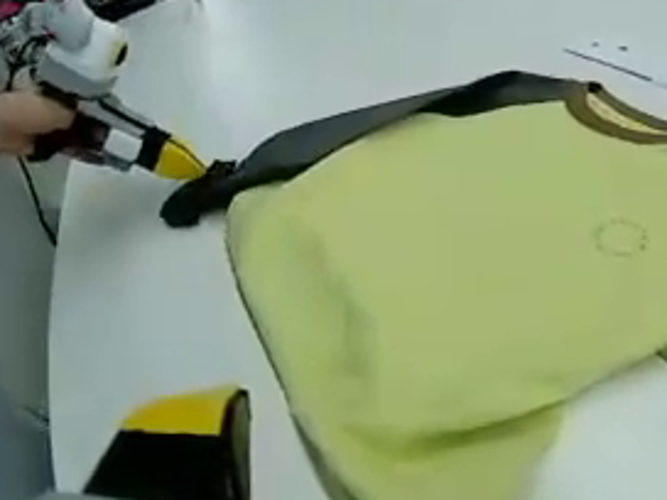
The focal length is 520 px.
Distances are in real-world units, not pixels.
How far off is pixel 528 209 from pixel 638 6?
0.46 m

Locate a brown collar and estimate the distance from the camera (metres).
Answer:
(628, 126), 0.339 metres

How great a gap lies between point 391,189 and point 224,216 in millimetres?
145

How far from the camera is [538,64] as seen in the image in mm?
470

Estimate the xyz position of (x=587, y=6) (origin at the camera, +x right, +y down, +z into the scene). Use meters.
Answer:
(0.331, -0.325, 0.572)

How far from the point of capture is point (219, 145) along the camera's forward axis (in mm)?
519

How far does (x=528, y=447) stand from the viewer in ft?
0.66

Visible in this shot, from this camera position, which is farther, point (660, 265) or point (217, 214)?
point (217, 214)

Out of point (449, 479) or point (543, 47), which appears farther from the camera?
point (543, 47)

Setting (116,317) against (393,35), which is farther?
(393,35)

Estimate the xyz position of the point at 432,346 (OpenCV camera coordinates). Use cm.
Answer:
(4.7, 4.9, 25.1)

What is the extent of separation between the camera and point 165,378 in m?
0.30

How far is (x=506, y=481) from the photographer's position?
0.19 metres

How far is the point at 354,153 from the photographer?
0.39 meters

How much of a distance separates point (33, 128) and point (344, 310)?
12.45 inches

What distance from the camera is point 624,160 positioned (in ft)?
1.02

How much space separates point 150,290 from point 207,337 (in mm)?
81

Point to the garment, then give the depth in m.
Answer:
[474, 295], 0.269 m

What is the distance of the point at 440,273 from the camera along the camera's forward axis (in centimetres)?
28.8
